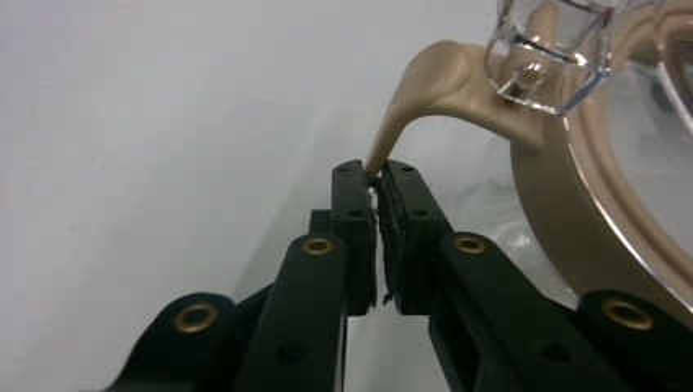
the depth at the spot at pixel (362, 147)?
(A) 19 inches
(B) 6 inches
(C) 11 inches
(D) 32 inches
(B)
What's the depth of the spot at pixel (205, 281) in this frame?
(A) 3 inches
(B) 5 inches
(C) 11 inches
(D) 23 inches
(B)
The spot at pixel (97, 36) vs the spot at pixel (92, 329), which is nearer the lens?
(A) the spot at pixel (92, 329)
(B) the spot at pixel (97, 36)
(A)
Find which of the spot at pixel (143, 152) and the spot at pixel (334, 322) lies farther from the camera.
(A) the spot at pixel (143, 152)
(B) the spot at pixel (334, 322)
(A)
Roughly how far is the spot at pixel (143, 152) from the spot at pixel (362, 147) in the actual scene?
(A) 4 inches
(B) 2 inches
(A)
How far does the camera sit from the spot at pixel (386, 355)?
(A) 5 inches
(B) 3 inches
(A)
